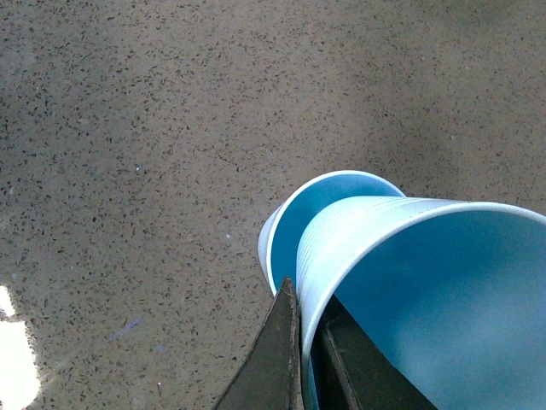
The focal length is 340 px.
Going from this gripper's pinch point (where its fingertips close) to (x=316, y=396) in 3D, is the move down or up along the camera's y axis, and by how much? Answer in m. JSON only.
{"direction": "down", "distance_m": 0.025}

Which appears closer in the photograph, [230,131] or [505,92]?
[230,131]

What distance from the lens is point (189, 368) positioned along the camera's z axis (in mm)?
206

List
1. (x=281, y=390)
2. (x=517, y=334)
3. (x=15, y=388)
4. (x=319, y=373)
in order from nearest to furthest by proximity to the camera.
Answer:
(x=281, y=390) < (x=319, y=373) < (x=517, y=334) < (x=15, y=388)

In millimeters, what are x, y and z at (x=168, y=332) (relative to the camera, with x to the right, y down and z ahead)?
(-63, 75, 205)

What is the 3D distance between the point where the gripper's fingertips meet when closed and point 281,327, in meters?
0.026

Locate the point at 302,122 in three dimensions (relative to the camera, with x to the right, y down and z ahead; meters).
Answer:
(0.020, -0.059, 0.233)

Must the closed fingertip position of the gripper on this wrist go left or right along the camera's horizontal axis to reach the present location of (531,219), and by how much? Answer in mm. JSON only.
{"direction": "right", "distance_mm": 56}

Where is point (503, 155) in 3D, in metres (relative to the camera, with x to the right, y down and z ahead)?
(0.186, -0.043, 0.272)

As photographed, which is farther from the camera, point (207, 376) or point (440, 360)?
point (207, 376)

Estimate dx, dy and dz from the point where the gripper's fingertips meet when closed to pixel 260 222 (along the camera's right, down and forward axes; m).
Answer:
(-0.016, -0.014, 0.122)

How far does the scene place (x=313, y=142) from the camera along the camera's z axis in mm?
234

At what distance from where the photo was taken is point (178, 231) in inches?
8.26

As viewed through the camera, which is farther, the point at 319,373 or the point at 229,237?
the point at 229,237

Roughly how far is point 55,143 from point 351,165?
0.617 ft

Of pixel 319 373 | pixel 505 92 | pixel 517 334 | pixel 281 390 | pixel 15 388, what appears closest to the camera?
pixel 281 390

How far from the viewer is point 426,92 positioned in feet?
0.848

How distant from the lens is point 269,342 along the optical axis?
7.1 cm

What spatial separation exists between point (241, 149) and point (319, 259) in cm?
14.1

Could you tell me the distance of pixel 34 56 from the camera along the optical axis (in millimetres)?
198

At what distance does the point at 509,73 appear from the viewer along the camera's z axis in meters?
0.279

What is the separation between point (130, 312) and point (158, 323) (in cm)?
1.8

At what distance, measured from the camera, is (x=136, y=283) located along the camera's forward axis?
7.96 inches

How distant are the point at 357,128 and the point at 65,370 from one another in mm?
238

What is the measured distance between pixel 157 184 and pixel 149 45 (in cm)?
8.9

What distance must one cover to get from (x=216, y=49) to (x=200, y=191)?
0.095 metres

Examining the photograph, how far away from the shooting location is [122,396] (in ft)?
0.645
